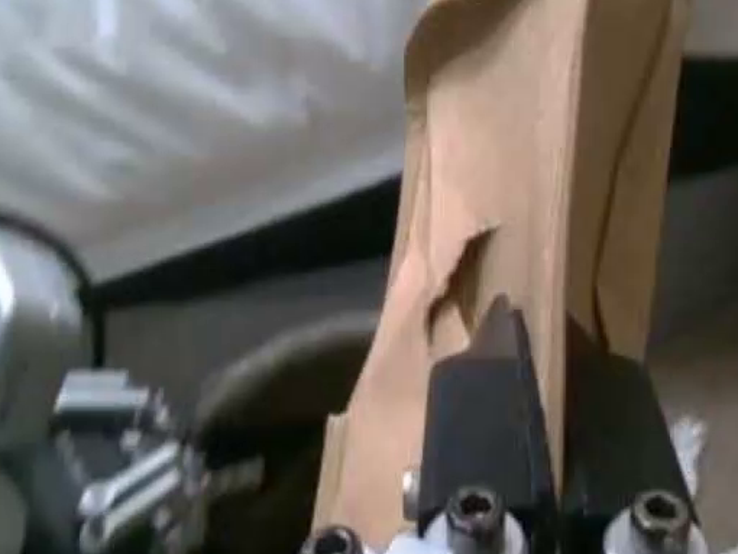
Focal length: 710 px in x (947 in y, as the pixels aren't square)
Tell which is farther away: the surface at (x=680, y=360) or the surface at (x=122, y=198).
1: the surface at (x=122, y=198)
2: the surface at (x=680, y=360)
2
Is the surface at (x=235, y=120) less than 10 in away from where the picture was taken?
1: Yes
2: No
2
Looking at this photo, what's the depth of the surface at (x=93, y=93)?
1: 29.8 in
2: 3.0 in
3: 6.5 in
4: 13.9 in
1
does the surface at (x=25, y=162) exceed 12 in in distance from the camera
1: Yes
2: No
1
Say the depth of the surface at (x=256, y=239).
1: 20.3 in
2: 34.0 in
2
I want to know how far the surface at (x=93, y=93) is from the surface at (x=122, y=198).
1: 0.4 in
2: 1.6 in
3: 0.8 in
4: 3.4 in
4
